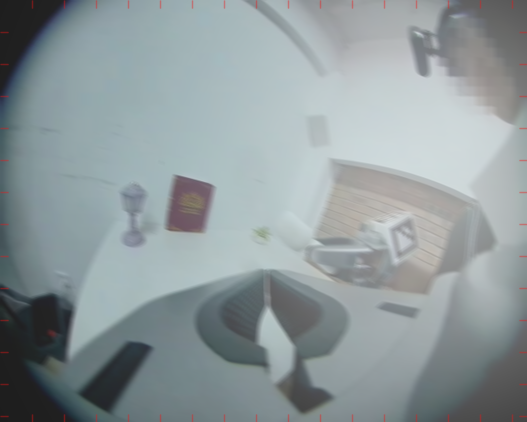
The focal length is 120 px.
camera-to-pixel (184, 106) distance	13 inches
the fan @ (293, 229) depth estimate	7 inches
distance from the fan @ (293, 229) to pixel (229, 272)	11 inches
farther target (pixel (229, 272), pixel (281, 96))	pixel (281, 96)
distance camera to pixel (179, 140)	15 inches
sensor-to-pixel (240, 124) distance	20 inches
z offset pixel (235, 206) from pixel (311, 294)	23 inches
